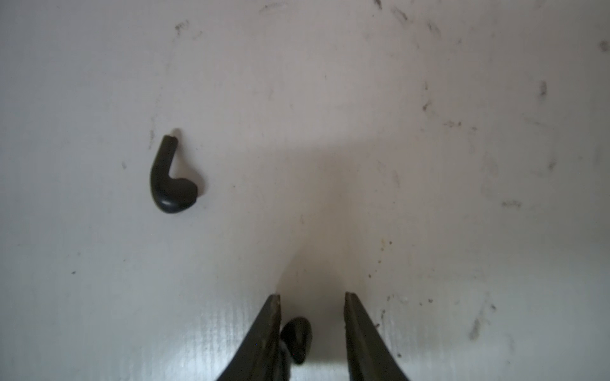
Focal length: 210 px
Give me the width of the black earbud at pixel (x=297, y=337), please. -> About 12 mm.
what is distance of the black earbud at pixel (x=297, y=337) to the camera -> About 94 mm.
